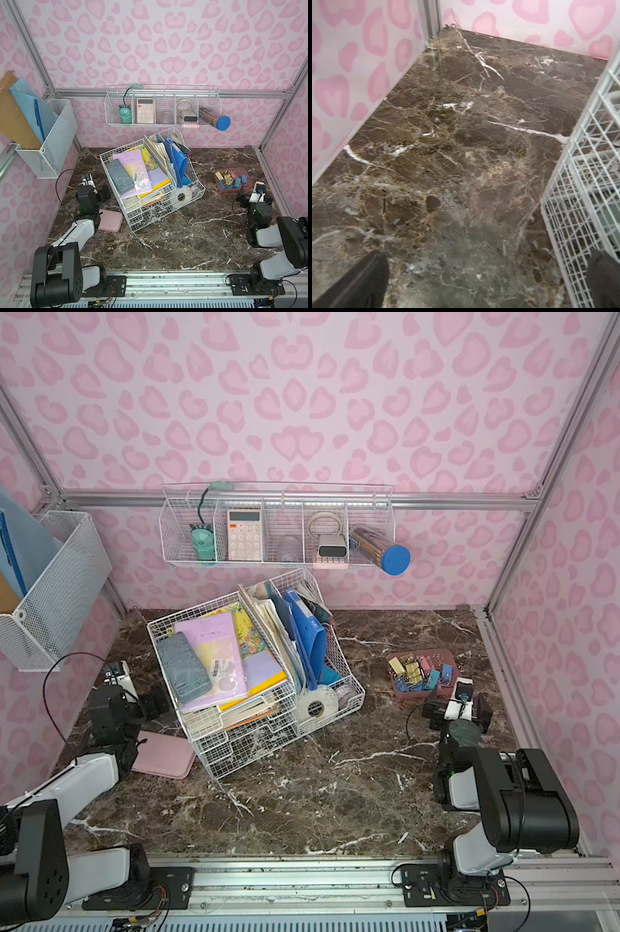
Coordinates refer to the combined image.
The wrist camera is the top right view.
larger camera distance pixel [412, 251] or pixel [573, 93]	pixel [573, 93]
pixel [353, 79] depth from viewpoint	33.4 cm
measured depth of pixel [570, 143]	15.3 cm
